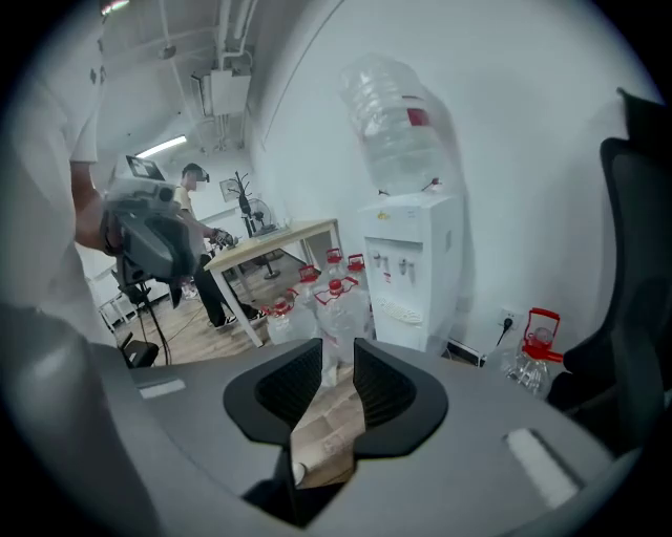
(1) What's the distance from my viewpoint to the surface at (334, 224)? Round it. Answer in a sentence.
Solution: From the lens, the surface at (334, 224) is about 1.23 metres away.
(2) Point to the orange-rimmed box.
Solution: I'd need a view that shows the orange-rimmed box, and this one doesn't.
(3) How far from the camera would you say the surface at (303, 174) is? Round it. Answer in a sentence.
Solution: The z-distance from the camera to the surface at (303, 174) is 1.34 metres.
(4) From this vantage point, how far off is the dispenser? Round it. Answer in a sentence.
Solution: From the viewpoint of this photo, the dispenser is 0.45 metres away.
